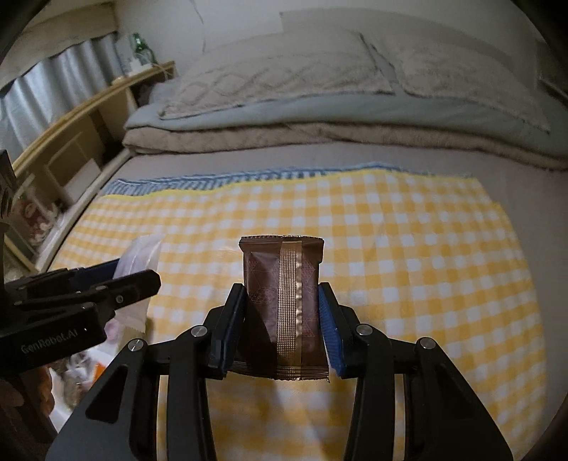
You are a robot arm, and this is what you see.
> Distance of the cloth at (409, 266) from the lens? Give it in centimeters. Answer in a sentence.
The camera's distance to the cloth at (409, 266) comes out to 23.7 centimeters.
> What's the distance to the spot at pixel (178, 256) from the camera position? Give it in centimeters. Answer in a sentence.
In camera coordinates, the spot at pixel (178, 256) has a depth of 32.9 centimeters.
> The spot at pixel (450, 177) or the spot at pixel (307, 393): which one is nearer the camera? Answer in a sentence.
In the comparison between the spot at pixel (450, 177) and the spot at pixel (307, 393), the closer to the camera is the spot at pixel (307, 393).
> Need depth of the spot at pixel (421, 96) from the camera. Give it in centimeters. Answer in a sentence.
The range from the camera to the spot at pixel (421, 96) is 38.7 centimeters.
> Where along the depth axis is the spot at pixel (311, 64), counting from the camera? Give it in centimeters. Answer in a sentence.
From the lens, the spot at pixel (311, 64) is about 47.5 centimeters away.
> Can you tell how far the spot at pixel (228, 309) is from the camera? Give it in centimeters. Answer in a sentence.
In camera coordinates, the spot at pixel (228, 309) has a depth of 8.9 centimeters.
